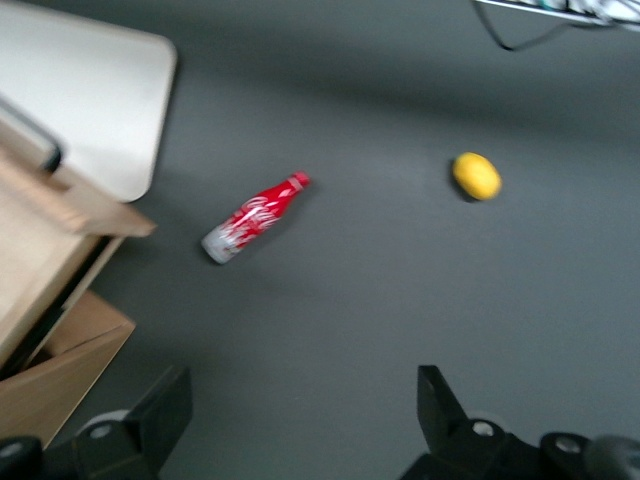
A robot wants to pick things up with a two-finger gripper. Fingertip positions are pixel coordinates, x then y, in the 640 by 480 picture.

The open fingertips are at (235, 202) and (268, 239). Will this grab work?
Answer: Yes

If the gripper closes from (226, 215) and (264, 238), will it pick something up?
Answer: Yes

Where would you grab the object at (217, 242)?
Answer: [[245, 197], [273, 232]]

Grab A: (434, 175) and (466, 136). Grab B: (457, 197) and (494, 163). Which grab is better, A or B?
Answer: B

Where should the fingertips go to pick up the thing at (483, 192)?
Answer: [[456, 156], [487, 200]]

